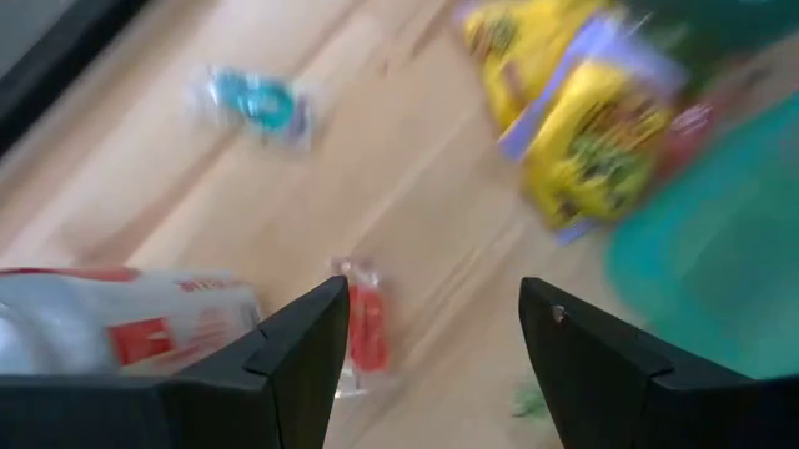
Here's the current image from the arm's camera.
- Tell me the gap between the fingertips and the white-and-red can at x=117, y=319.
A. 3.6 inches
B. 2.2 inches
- A.
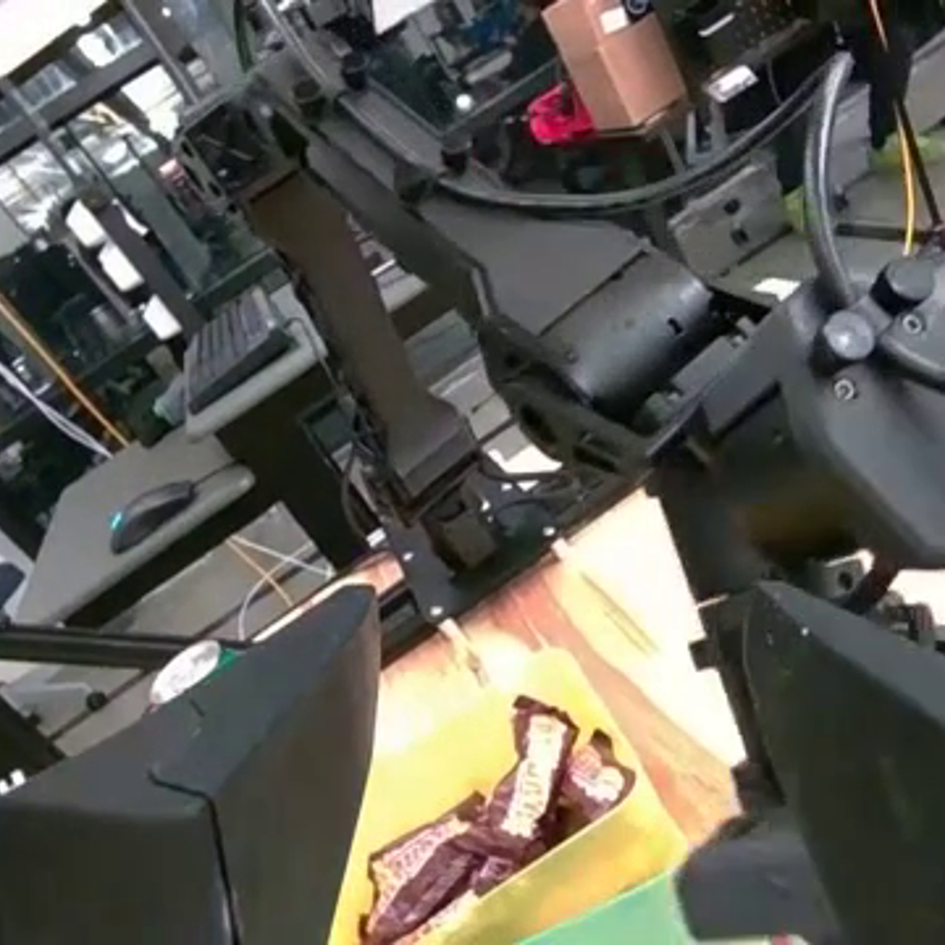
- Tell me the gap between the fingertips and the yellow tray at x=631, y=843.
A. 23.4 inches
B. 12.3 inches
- B.
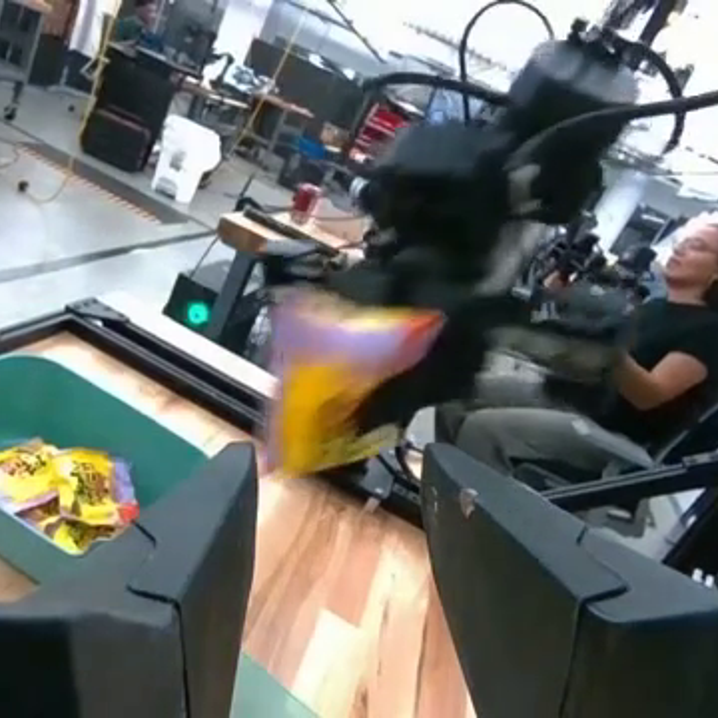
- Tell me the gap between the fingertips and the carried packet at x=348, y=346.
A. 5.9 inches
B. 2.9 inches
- A.
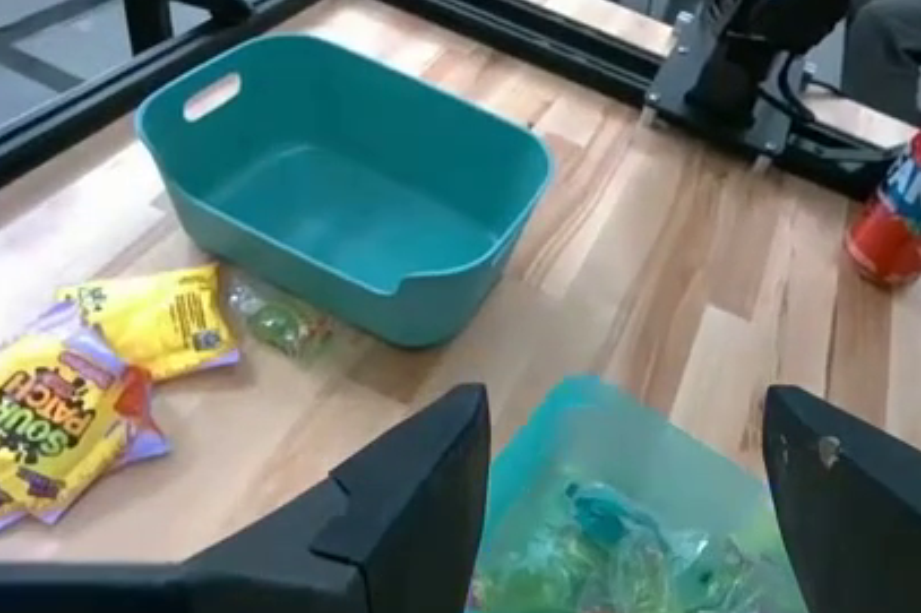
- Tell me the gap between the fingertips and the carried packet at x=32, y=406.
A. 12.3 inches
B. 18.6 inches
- A.
